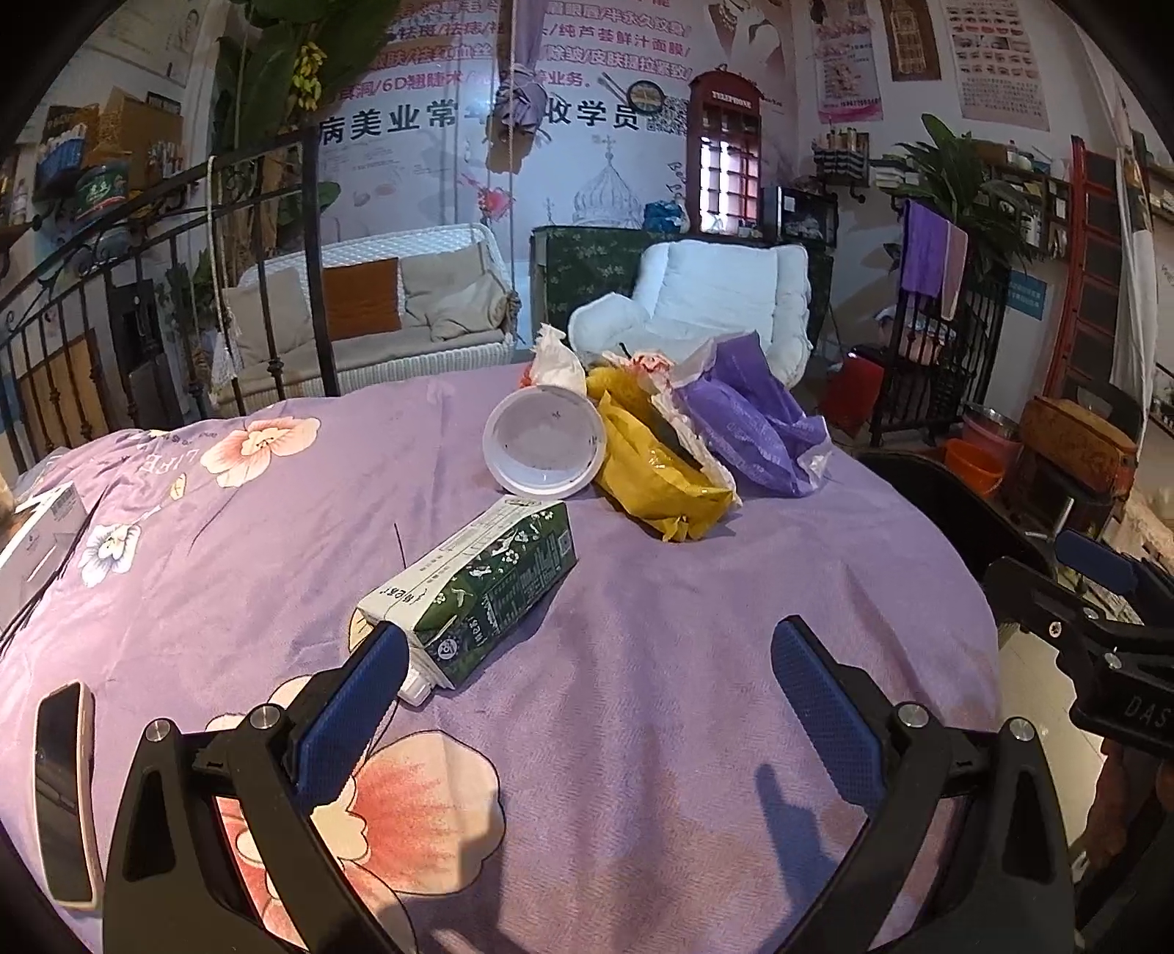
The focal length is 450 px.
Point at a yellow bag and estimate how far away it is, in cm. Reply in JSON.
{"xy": [646, 478], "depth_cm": 31.5}
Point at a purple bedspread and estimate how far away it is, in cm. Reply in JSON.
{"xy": [621, 783], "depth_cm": 15.5}
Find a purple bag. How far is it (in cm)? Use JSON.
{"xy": [743, 412], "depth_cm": 33.7}
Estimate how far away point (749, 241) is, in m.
2.464
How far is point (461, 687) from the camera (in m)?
0.194
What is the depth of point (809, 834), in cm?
12.4
